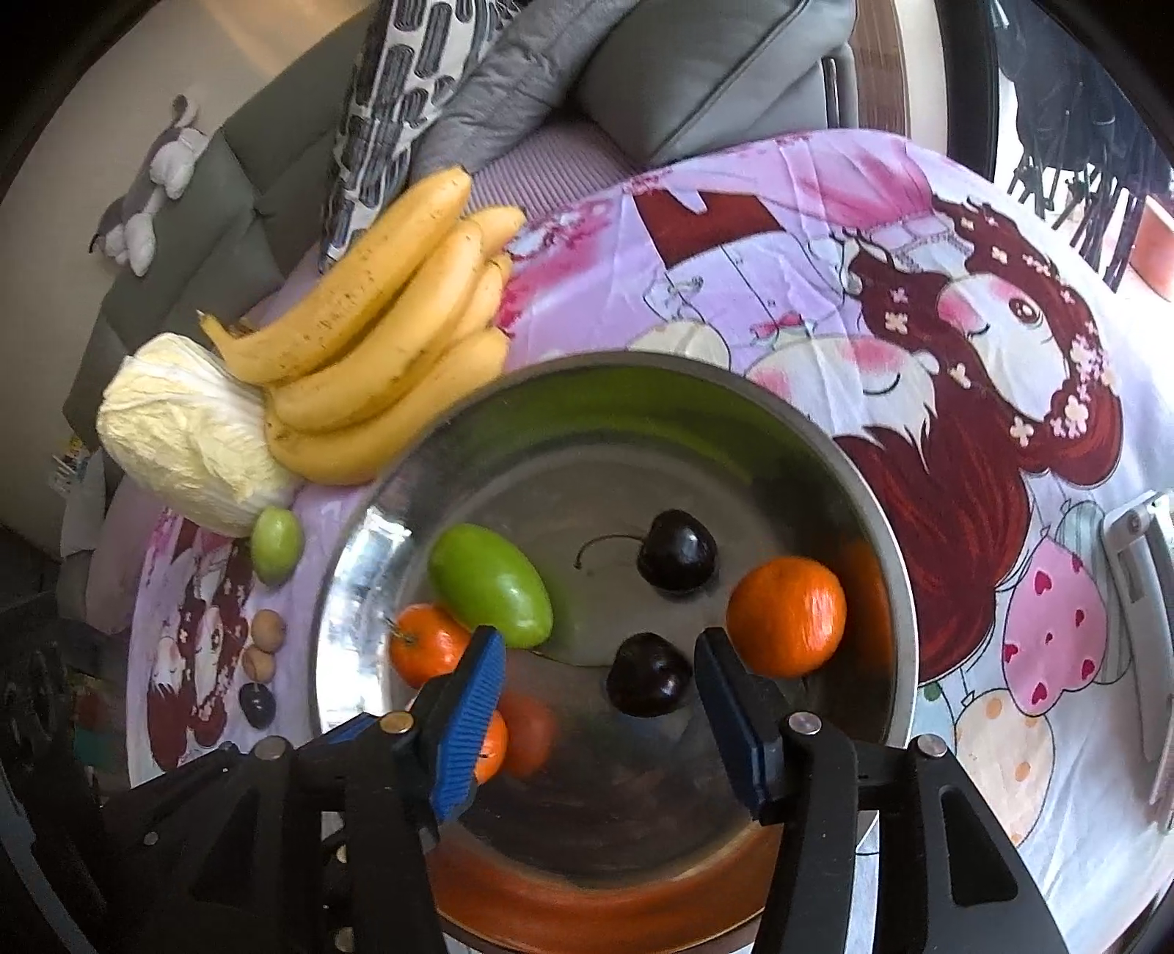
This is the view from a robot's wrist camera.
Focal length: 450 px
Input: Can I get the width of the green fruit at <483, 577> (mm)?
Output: 35 mm
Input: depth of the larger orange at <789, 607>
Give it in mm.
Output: 115 mm
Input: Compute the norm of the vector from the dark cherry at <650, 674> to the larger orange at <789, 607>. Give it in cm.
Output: 4.8 cm
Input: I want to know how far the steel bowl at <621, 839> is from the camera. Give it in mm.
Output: 131 mm
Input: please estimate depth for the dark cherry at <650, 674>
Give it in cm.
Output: 13.5 cm
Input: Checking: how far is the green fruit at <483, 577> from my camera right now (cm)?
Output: 15.5 cm
